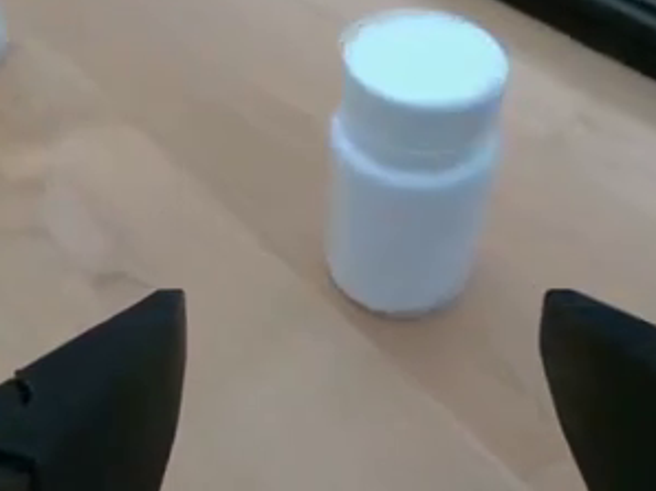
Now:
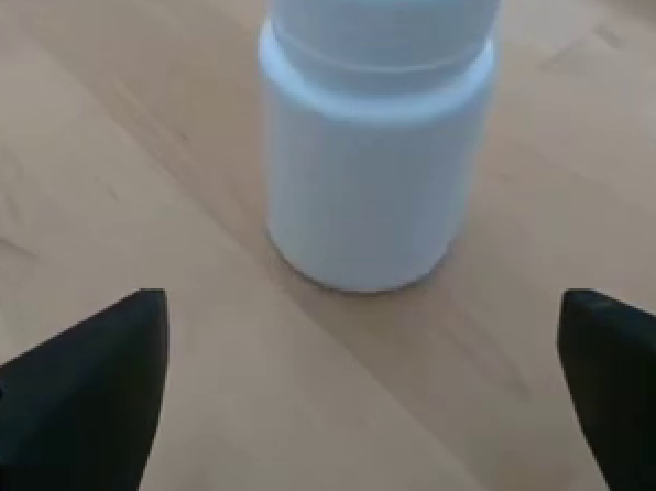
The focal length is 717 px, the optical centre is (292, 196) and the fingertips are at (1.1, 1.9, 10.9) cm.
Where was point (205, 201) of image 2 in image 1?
[274, 244]
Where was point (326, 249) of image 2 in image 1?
[374, 280]
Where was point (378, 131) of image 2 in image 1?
[414, 194]
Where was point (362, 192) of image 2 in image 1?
[402, 238]
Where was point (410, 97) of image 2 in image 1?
[437, 172]
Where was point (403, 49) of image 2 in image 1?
[433, 140]
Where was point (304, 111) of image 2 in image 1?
[363, 177]
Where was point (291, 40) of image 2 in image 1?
[355, 129]
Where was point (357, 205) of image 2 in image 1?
[399, 247]
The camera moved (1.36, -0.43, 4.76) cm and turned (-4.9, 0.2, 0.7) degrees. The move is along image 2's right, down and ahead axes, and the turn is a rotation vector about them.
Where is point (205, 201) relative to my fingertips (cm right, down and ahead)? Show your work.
Match in image 1: (274, 244)
Lens distortion: small
With the camera's turn undone = (274, 244) rotated by (4.9, -0.2, -0.7) degrees = (272, 183)
Disparity in x = 272 − 205 = 67 px
Pixels from centre = 272 − 292 = -20 px
Depth = (focal length × move right − pixels from centre × move ahead) ÷ disparity = (717 × 1.36 − (-20) × 4.76) ÷ 67 = (975.12 − (-95.2)) ÷ 67 = 1070.32 ÷ 67 = 16.0 cm
Right of the camera = (x − centre x) × depth ÷ focal length = (205 − 292) × 16.0 ÷ 717 = -1.9 cm
Down from the camera = (y − centre y) × depth ÷ focal length = (201 − 196) × 16.0 ÷ 717 = 0.1 cm
From the fingertips = (right, down, depth) − fingertips = (-1.9, 0.1, 16.0) − (1.1, 1.9, 10.9) = (-3.0, -1.8, 5.1) cm
Between the fingers? no
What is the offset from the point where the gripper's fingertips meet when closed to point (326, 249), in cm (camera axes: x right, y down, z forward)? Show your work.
Match in image 1: (374, 280)
Lens distortion: small
With the camera's turn undone = (374, 280) rotated by (4.9, -0.2, -0.7) degrees = (372, 217)
Disparity in x = 372 − 326 = 46 px
Pixels from centre = 372 − 292 = 80 px
Depth = (focal length × move right − pixels from centre × move ahead) ÷ disparity = (717 × 1.36 − 80 × 4.76) ÷ 46 = (975.12 − 380.8) ÷ 46 = 594.32 ÷ 46 = 12.9 cm
Right of the camera = (x − centre x) × depth ÷ focal length = (326 − 292) × 12.9 ÷ 717 = 0.6 cm
Down from the camera = (y − centre y) × depth ÷ focal length = (249 − 196) × 12.9 ÷ 717 = 1.0 cm
From the fingertips = (right, down, depth) − fingertips = (0.6, 1.0, 12.9) − (1.1, 1.9, 10.9) = (-0.5, -0.9, 2.0) cm
Between the fingers? no
